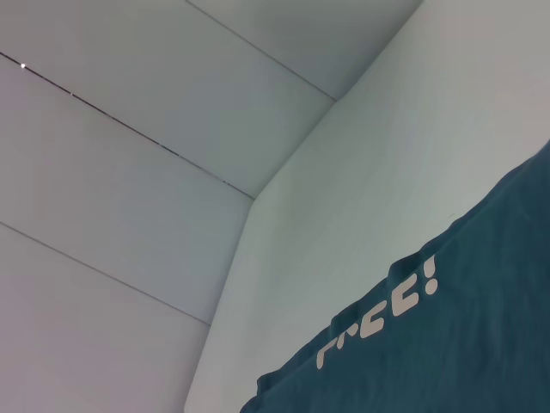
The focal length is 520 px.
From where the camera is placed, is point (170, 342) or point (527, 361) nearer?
point (527, 361)

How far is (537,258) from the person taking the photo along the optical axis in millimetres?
357

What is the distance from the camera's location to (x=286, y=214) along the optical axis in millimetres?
1023

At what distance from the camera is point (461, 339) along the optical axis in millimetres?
386

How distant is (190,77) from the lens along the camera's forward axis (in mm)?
1109

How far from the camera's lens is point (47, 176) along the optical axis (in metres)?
1.096

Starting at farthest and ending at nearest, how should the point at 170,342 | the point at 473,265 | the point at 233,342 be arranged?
the point at 170,342 > the point at 233,342 > the point at 473,265

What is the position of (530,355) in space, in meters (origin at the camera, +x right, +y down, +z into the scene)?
(0.153, 0.090, 0.322)

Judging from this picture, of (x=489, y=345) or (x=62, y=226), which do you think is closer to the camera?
(x=489, y=345)

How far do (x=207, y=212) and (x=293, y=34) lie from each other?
47.7cm

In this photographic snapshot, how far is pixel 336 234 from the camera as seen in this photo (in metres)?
0.729

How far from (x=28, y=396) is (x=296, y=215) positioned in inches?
21.49

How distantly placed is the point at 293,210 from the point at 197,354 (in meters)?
0.358

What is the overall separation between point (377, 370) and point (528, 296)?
0.164 meters

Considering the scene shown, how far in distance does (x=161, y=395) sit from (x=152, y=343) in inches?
3.95

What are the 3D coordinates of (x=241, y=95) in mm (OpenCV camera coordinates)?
(-86, -243, 1126)

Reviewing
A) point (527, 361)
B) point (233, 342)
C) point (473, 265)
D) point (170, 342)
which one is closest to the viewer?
point (527, 361)

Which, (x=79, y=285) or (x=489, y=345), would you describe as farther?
(x=79, y=285)

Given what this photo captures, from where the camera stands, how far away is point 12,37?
1102 mm

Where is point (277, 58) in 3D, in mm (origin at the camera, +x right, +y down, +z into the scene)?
(-7, -301, 1048)

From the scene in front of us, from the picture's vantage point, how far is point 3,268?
3.177 feet

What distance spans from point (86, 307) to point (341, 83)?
2.203 ft

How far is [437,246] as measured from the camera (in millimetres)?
486
